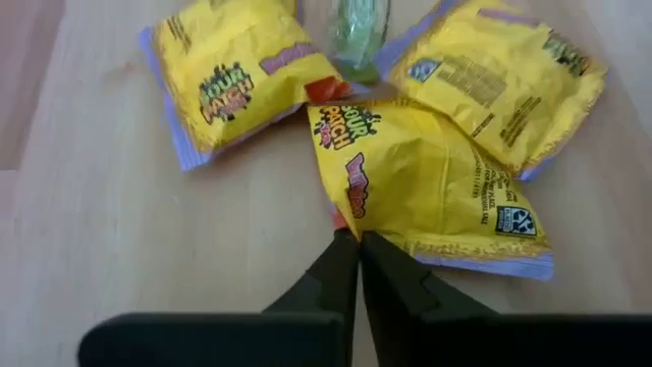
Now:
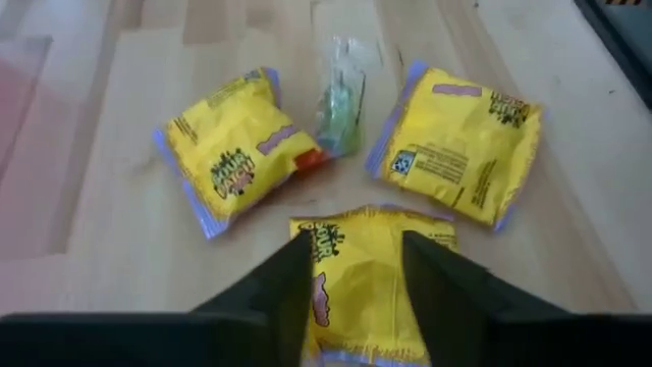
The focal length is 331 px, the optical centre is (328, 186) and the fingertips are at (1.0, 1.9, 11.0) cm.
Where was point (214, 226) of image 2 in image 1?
[193, 158]
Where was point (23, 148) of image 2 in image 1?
out of view
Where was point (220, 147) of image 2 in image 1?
[216, 58]
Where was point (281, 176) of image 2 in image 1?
[286, 107]
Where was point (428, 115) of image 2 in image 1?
[466, 32]
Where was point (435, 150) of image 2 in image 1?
[467, 64]
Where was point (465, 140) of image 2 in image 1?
[506, 65]
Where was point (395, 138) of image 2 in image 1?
[420, 46]
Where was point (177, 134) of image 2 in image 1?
[168, 37]
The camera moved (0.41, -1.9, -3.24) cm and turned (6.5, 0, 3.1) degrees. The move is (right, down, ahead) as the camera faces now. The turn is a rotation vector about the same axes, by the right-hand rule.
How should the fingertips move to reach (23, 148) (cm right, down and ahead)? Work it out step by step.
In image 1: out of view, so can't triangulate
Estimated depth ~ 18.2 cm
Right of the camera ~ -17.0 cm
Down from the camera ~ -2.1 cm
From the fingertips = (right, down, depth) - fingertips = (-17.0, -2.1, 18.2) - (1.0, 1.9, 11.0) = (-18.0, -4.0, 7.2) cm
Would the fingertips close on that exact spot? no
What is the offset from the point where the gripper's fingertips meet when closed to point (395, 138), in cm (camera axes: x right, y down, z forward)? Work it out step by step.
In image 1: (420, 46)
Lens distortion: small
Without the rotation = (420, 46) rotated by (-6.5, 0, -3.1) degrees = (410, 84)
Shift in y = 84 - 138 = -54 px
Pixels from centre = 84 - 186 = -102 px
Depth = (focal length * move down - pixels from centre * move ahead) / shift = (331 * (-1.9) - (-102) * (-3.24)) / (-54) = (-628.9 - 330.48) / (-54) = -959.38 / (-54) = 17.8 cm
Right of the camera = (x - centre x) * depth / focal length = (395 - 328) * 17.8 / 331 = 3.6 cm
Down from the camera = (y - centre y) * depth / focal length = (138 - 186) * 17.8 / 331 = -2.6 cm
From the fingertips = (right, down, depth) - fingertips = (3.6, -2.6, 17.8) - (1.0, 1.9, 11.0) = (2.6, -4.5, 6.8) cm
Would the fingertips close on that exact spot? no
